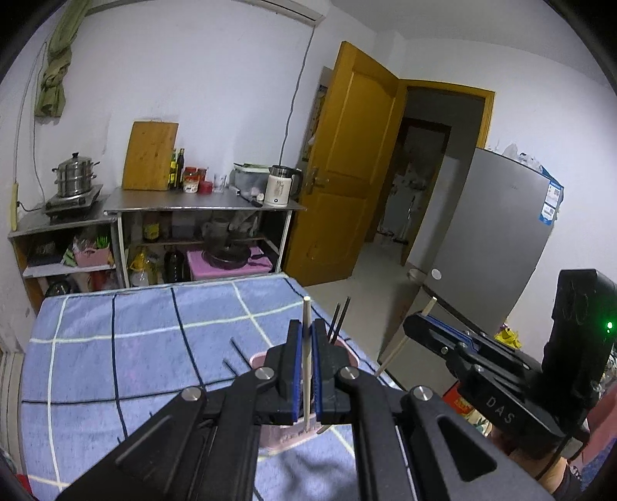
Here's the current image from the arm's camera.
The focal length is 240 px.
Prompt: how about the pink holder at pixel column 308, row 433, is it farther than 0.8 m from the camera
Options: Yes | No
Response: No

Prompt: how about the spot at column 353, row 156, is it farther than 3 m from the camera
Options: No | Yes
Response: No

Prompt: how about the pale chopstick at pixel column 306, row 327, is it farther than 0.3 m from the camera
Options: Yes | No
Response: No

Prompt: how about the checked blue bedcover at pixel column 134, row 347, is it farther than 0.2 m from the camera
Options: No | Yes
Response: Yes

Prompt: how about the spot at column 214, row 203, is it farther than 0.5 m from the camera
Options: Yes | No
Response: Yes

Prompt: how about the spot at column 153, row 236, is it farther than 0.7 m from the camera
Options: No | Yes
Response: Yes

